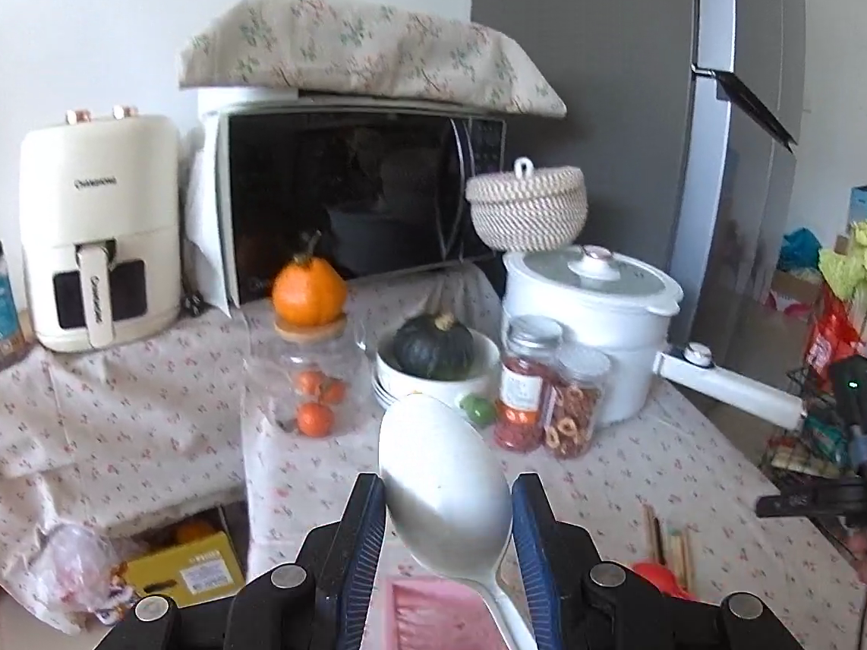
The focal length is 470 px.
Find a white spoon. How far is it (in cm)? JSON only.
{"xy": [446, 487], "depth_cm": 11.4}
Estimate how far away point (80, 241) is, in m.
0.408
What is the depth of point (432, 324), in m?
0.565
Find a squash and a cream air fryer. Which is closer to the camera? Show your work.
Squash: pixel (433, 347), depth ≈ 54.6 cm
Cream air fryer: pixel (99, 183), depth ≈ 39.9 cm
Depths: 39.9 < 54.6
Closer to the camera: cream air fryer
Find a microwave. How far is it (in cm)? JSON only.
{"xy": [360, 179], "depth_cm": 58.8}
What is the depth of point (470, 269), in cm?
86.4
